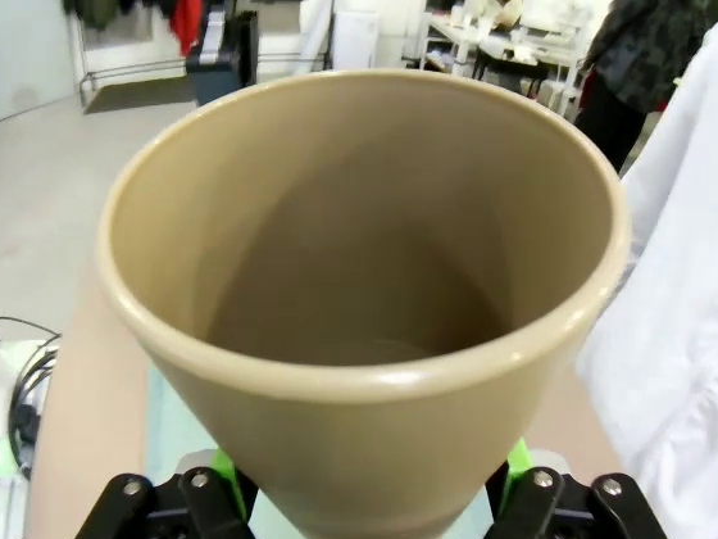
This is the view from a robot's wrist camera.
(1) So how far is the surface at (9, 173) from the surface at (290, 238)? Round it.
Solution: 317 centimeters
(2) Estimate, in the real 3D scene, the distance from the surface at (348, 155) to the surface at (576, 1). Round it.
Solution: 284 centimeters
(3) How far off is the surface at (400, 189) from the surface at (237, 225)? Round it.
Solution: 4 centimeters
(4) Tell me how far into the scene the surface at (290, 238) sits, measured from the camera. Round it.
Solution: 12 centimeters
